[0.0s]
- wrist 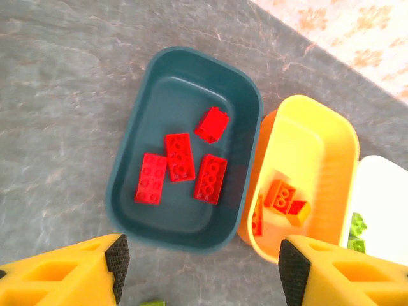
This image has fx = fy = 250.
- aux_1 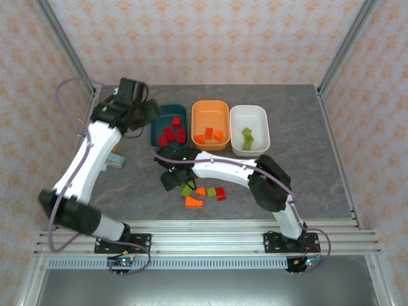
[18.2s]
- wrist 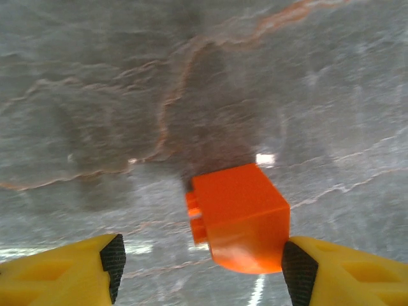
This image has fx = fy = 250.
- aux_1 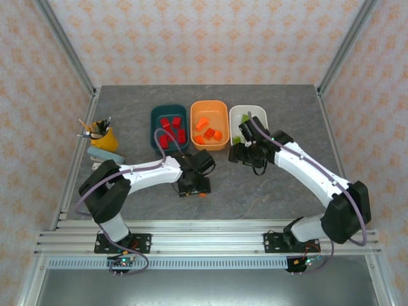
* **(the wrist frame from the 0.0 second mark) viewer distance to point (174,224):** 347 mm
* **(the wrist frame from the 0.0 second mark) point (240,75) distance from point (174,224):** 225 mm
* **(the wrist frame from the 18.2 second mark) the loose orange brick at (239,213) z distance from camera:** 82 mm
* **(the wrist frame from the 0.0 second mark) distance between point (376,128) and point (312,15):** 271 mm
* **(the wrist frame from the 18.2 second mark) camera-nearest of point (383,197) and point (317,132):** Point (317,132)
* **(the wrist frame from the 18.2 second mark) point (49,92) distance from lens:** 84 mm
